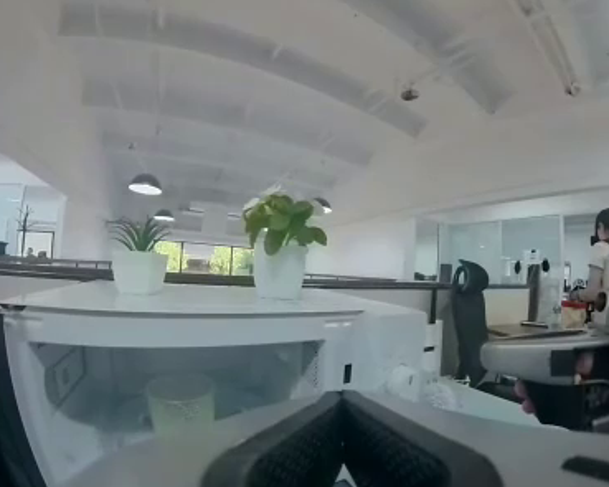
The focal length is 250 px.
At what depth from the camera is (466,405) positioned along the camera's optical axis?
42.2cm

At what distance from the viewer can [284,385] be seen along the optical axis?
1.123ft

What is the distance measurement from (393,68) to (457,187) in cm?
204.6

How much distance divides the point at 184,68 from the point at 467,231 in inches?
212.35

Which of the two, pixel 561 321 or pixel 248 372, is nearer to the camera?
pixel 248 372

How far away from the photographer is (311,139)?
174.41 inches

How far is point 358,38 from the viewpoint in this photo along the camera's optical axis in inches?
97.30

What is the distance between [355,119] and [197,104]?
8.199 ft

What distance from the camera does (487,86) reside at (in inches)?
96.62

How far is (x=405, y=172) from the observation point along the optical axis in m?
4.304

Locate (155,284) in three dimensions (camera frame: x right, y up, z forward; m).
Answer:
(-0.172, -0.045, 0.270)

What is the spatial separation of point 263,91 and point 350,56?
134.9 cm

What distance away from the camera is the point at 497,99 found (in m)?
2.600

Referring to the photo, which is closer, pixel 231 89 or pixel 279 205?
pixel 279 205

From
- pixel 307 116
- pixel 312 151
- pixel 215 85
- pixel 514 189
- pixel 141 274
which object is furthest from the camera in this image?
pixel 312 151

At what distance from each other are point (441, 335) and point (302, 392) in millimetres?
1101

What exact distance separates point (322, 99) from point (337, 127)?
65.9 cm

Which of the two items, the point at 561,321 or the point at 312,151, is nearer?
the point at 561,321

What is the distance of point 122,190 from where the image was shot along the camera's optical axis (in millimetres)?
4512

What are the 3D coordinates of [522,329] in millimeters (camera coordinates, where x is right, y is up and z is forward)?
(1444, -558, 1242)

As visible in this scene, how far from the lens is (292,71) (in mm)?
3074

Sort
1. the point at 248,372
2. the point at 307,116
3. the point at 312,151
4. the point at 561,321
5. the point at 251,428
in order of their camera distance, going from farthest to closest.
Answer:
the point at 312,151 > the point at 307,116 > the point at 561,321 > the point at 248,372 > the point at 251,428

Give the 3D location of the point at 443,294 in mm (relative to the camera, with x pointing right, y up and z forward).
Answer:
(725, -264, 1172)
